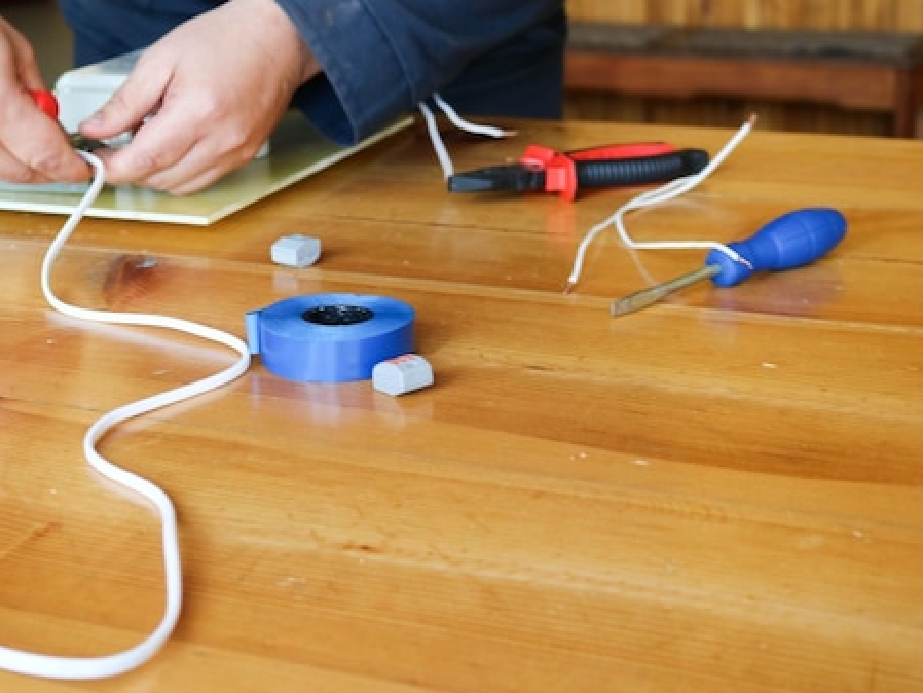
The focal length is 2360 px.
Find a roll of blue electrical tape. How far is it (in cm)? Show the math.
Position in the image: (329, 336)
Opposite edges: (249, 340), (412, 330)
Apparent size = √((412 − 249)² + (340 − 330)²) = 163 px
Real size ≈ 8.0 cm
Distance = focal length × real size ÷ apparent size = 2360 × 8.0 ÷ 163 = 115.8 cm
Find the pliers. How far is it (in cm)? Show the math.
Position in the image: (582, 169)
Opposite edges: (449, 181), (708, 157)
Apparent size = √((708 − 449)² + (181 − 157)²) = 260 px
Real size ≈ 16.0 cm
Distance = focal length × real size ÷ apparent size = 2360 × 16.0 ÷ 260 = 145.2 cm
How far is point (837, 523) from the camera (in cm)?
101.0
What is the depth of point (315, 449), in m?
1.086
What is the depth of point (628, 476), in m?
1.051
